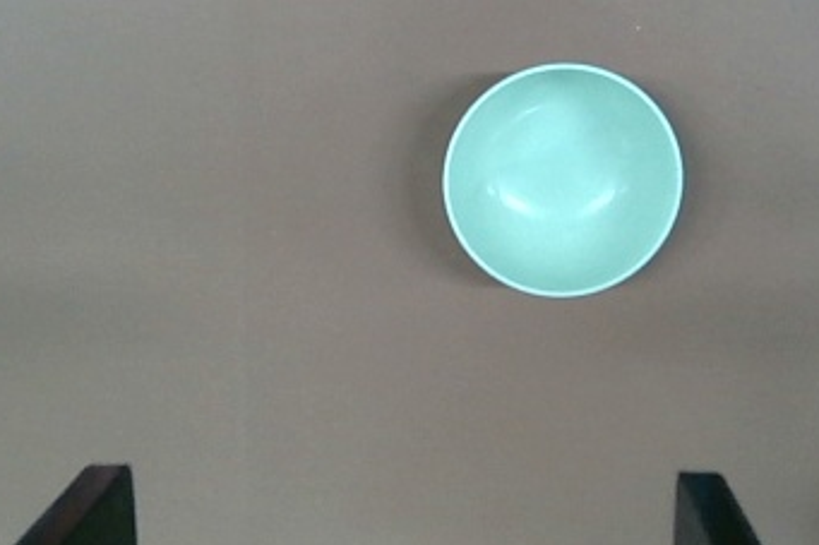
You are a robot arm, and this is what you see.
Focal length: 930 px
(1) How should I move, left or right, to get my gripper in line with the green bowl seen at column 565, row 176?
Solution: Right.
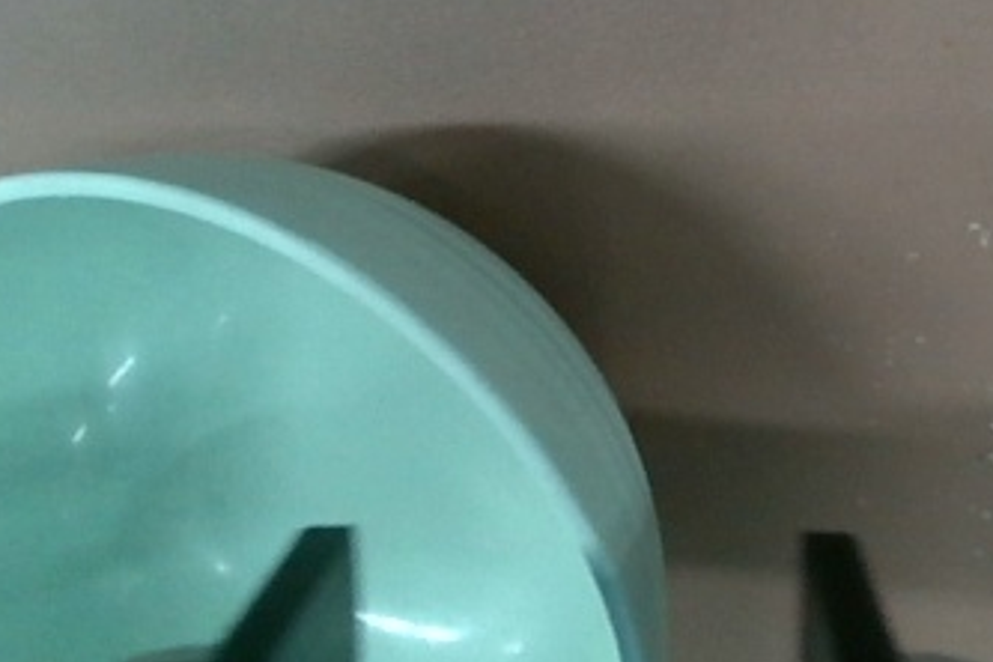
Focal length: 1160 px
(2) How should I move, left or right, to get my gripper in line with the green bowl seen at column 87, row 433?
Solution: Left.
